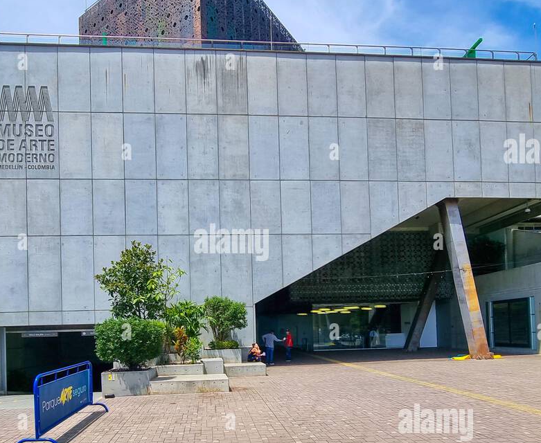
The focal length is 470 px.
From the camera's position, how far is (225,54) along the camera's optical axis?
71.8 ft

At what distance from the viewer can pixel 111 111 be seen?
67.0 ft

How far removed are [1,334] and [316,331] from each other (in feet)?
65.5

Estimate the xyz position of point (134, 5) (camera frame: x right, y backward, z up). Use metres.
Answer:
(-16.95, -60.31, 26.38)

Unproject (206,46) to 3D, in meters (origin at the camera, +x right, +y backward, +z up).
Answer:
(-3.01, -22.34, 7.88)

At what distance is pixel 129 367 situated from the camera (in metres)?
12.5

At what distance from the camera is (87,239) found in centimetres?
1930

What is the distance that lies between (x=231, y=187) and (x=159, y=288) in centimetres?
686

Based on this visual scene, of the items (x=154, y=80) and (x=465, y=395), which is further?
(x=154, y=80)

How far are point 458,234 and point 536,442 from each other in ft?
56.4

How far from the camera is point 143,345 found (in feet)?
40.5

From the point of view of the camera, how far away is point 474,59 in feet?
78.0

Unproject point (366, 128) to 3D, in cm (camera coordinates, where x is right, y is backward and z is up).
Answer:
(429, -2240, 412)

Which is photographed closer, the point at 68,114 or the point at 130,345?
the point at 130,345

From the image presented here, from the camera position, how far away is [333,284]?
28252 millimetres

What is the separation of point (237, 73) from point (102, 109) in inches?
242

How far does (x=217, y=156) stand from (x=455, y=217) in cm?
1140

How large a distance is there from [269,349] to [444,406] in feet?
41.6

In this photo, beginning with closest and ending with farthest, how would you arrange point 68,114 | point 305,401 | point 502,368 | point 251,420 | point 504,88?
1. point 251,420
2. point 305,401
3. point 502,368
4. point 68,114
5. point 504,88

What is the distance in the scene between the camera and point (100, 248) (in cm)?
1933

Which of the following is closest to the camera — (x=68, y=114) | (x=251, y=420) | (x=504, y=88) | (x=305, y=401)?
(x=251, y=420)

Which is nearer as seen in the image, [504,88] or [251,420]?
[251,420]

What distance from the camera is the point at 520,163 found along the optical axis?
23222 mm
